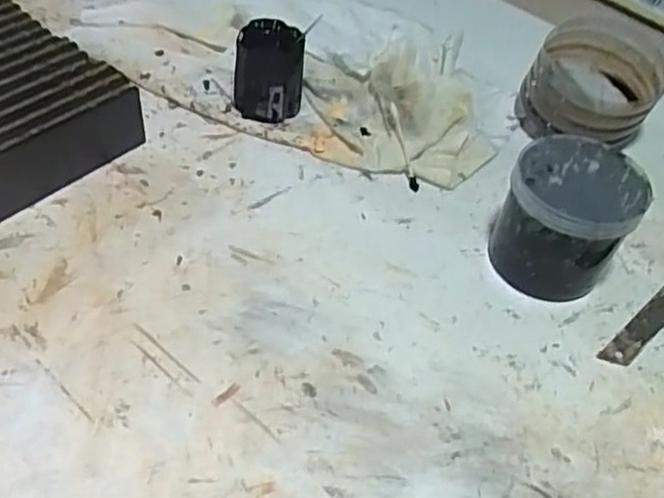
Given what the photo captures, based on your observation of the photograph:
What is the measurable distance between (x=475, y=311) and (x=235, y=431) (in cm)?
17.8

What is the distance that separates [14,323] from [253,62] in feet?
0.86

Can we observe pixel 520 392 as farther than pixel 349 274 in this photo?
No

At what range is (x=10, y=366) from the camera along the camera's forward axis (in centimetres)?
39.1

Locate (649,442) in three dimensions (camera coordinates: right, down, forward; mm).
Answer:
(185, 113, 398)

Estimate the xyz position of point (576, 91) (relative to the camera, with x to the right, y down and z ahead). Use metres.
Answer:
(0.193, -0.125, 0.545)

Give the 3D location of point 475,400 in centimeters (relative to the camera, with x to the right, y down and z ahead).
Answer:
(8.5, 9.0, 40.5)

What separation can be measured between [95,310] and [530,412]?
0.899 feet

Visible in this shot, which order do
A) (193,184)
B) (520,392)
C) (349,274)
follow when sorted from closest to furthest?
(520,392) → (349,274) → (193,184)

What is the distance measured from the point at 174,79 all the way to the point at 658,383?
43.4cm

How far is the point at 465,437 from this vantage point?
0.39m

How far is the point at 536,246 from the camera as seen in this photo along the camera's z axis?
0.43 metres

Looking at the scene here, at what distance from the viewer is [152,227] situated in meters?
0.48

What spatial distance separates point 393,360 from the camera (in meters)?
0.42

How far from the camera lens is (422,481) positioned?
367 mm

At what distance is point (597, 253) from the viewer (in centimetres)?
44.9

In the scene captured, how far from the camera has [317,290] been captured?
45.1cm

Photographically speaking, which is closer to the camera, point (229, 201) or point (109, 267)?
point (109, 267)

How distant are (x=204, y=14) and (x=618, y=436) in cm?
50.1

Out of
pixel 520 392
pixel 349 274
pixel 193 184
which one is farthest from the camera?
pixel 193 184

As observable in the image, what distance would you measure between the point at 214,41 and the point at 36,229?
254mm

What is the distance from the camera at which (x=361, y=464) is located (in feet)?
1.22

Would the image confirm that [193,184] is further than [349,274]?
Yes
